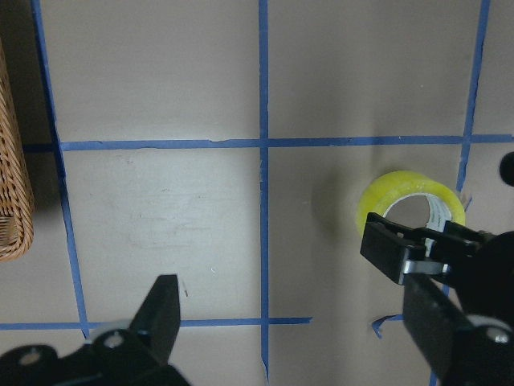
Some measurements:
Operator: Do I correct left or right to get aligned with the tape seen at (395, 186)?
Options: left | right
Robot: right
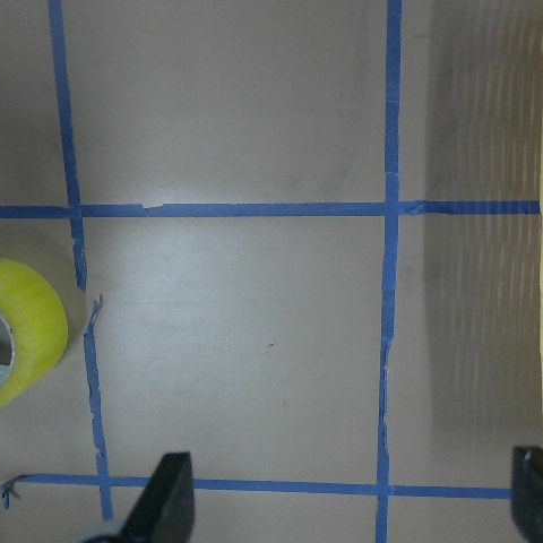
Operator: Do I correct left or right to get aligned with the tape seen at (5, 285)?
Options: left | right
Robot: left
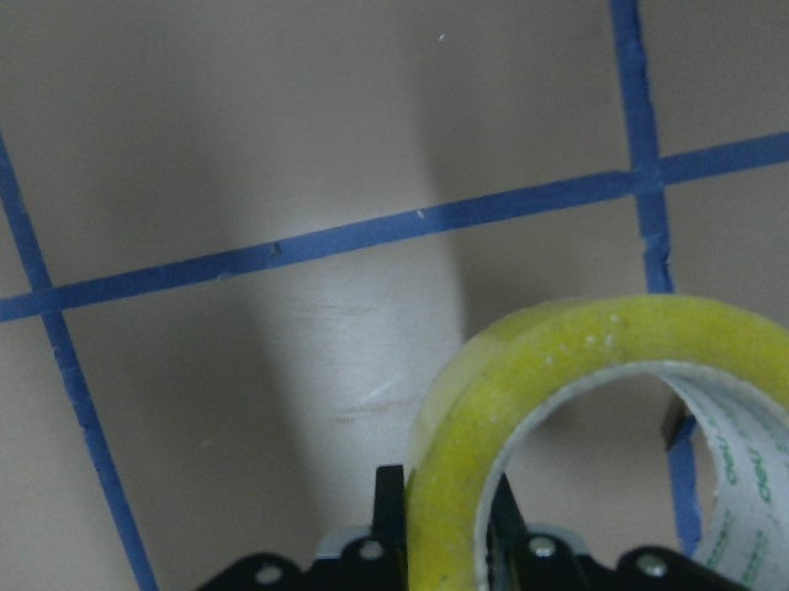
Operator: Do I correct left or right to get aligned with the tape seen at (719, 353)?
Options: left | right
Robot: right
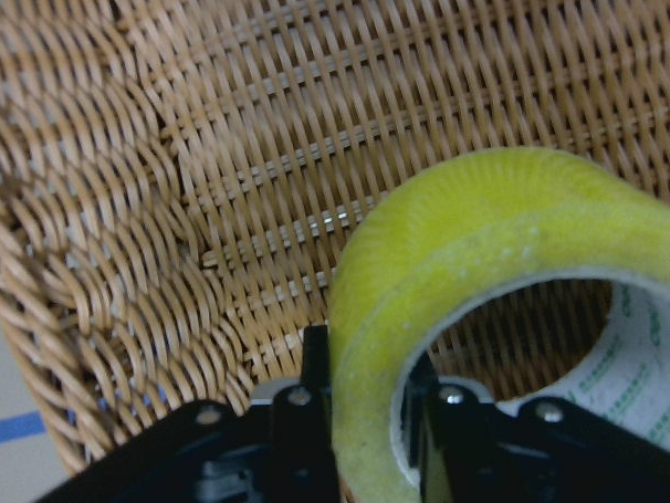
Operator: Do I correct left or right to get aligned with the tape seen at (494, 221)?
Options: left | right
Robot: right
